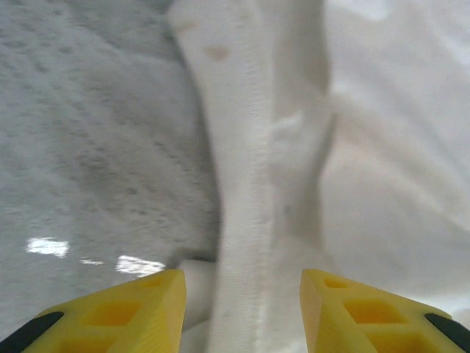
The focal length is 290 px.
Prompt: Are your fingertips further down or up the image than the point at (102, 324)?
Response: up

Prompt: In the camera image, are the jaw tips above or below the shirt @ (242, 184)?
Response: below

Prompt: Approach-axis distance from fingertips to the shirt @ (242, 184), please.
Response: around 1.8 in

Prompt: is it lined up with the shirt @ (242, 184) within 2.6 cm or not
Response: yes

